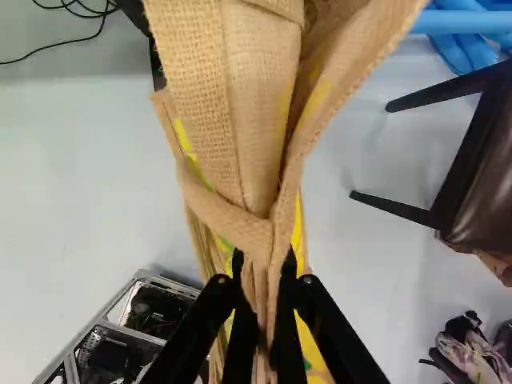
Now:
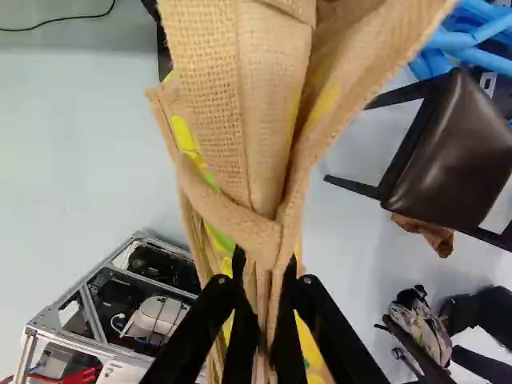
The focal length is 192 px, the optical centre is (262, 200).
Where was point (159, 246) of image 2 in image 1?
[164, 286]
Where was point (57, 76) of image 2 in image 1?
[50, 107]
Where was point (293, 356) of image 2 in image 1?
on the gripper
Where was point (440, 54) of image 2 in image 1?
[480, 39]
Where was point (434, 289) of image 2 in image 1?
[488, 314]
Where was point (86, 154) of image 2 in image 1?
[83, 188]
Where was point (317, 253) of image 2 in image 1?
[347, 281]
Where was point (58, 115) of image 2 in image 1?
[53, 148]
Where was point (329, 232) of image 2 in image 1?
[360, 257]
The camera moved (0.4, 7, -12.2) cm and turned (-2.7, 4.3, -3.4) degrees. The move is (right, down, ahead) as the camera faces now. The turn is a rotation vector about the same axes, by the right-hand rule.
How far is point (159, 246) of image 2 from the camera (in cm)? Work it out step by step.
Match in image 1: (164, 286)
Lens distortion: small
Without the rotation = (164, 286) rotated by (2.7, -4.3, 3.4) degrees = (142, 272)
Shift in y = 272 − 246 = 26 px
Pixels from centre = 272 − 200 = 72 px
Depth = (focal length × move down − pixels from centre × move ahead) / shift = (192 × 7 − 72 × (-12.2)) / 26 = (1344 − (-878.4)) / 26 = 2222.4 / 26 = 85.5 cm
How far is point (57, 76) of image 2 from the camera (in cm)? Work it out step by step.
Match in image 1: (50, 107)
Lens distortion: too large to triangulate
Estimated depth ≈ 71.6 cm
